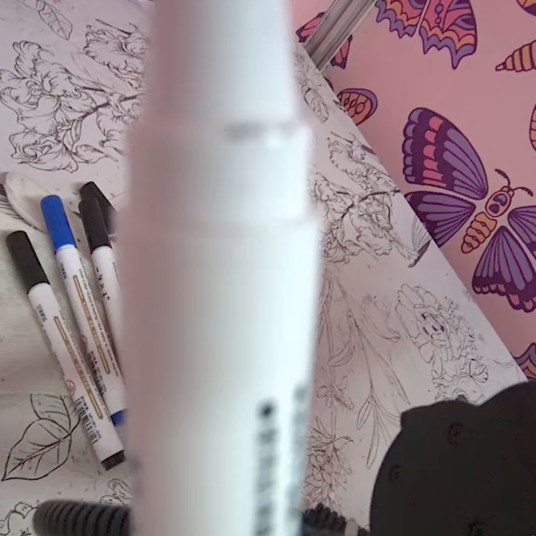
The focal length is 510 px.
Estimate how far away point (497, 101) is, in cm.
62.7
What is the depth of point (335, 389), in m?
0.41
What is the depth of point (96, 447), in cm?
26.8
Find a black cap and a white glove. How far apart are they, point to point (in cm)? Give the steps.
Black cap: pixel (19, 246), depth ~ 29.1 cm
White glove: pixel (0, 362), depth ~ 26.6 cm
Gap across the image ~ 6.0 cm
Depth gap = 29.1 - 26.6 = 2.5 cm
Distance = sqrt(gap across the image**2 + depth gap**2) = sqrt(6.0**2 + 2.5**2) = 6.5 cm
